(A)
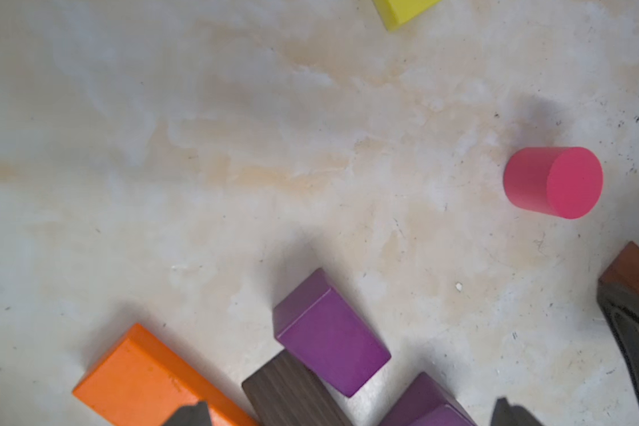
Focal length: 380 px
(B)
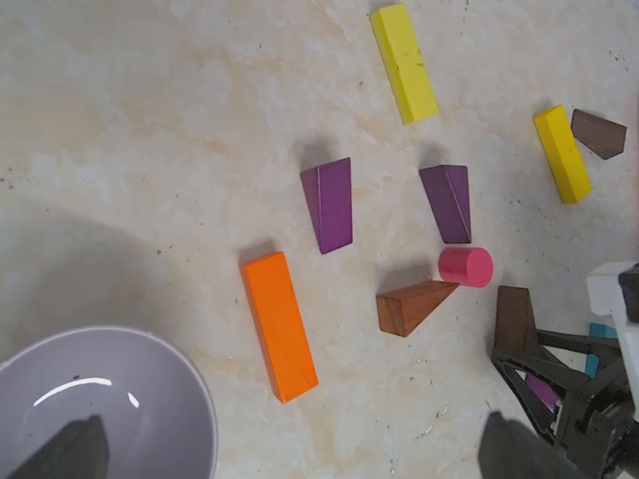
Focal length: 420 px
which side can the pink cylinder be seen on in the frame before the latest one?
Right.
